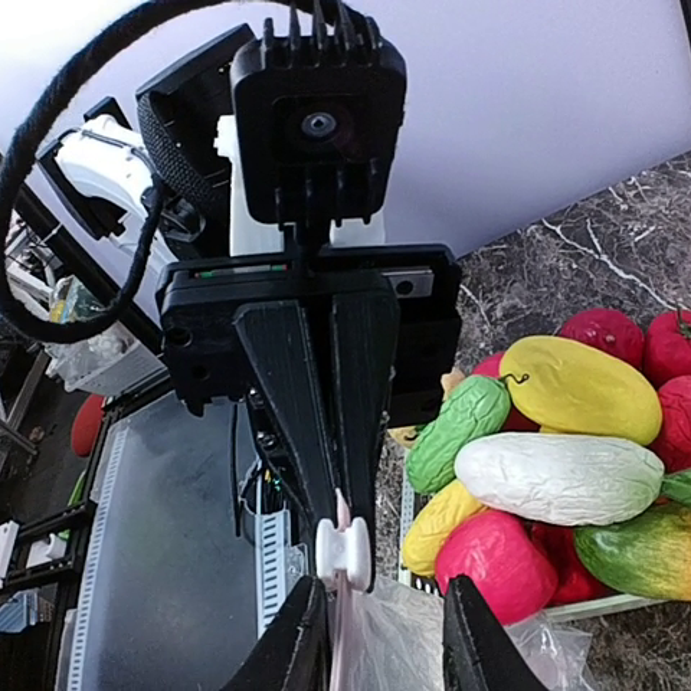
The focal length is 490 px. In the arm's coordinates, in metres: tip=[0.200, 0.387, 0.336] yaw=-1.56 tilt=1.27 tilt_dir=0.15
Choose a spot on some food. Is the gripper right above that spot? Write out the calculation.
Food: at (567, 385)
Going straight down, the gripper lands at: (568, 687)
Gap right in the picture: about 0.051 m
Gap up in the picture: about 0.157 m
Picture right, in the arm's axes = (cos(yaw), sin(yaw)) = (cos(-1.56), sin(-1.56)) = (0.011, -1.000)
Picture up, in the arm's axes = (-sin(yaw), cos(yaw)) = (1.000, 0.011)
Move = gap right * picture right + gap up * picture up = 0.051 * (0.011, -1.000) + 0.157 * (1.000, 0.011) = (0.158, -0.049) m
New position = tip + move = (0.200, 0.387) + (0.158, -0.049) = (0.358, 0.338) m
Distance to move = sqrt(0.158^2 + (-0.049)^2) = 0.165 m
Lined up (within 0.02 m)? 0.165 >= 0.02, so no
